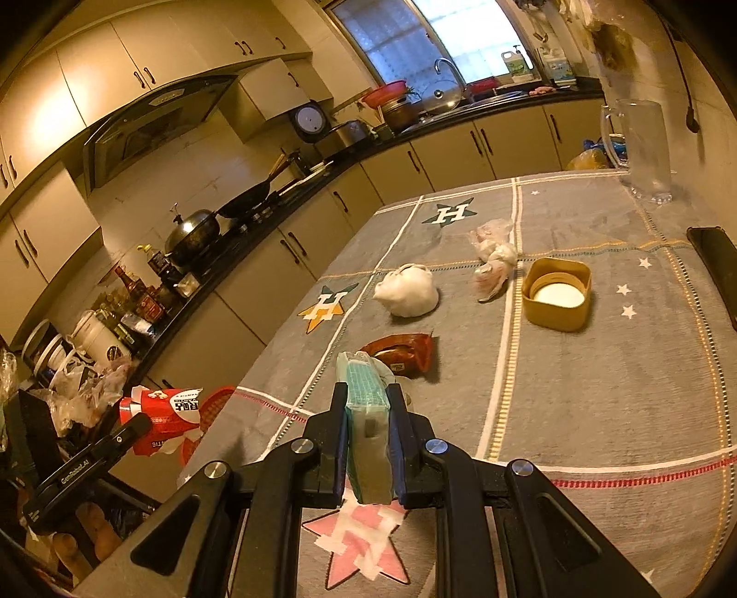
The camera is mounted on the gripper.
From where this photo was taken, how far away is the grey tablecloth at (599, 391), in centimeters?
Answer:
15.0
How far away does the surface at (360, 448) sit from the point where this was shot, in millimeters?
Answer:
99
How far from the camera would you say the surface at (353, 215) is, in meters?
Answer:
1.481
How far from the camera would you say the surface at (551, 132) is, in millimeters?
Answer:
877
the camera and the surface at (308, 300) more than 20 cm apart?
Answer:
Yes
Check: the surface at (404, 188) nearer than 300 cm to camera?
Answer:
Yes
